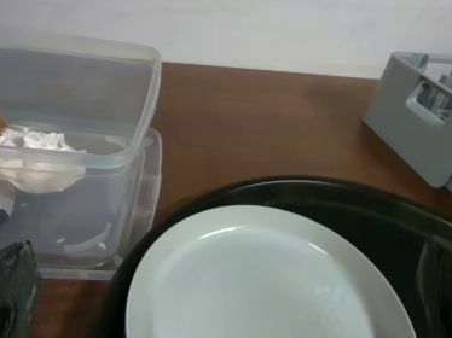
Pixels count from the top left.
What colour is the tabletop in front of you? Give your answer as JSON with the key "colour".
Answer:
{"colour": "brown"}
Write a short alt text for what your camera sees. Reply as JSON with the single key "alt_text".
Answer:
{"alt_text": "A pale plate on a dark round tray, with a clear plastic container and a grey object on a brown table"}
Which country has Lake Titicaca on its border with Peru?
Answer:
Bolivia shares Lake Titicaca with Peru.
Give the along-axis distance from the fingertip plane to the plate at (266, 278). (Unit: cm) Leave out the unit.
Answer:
14
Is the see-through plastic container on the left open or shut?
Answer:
Open
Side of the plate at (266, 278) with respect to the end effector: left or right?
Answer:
right
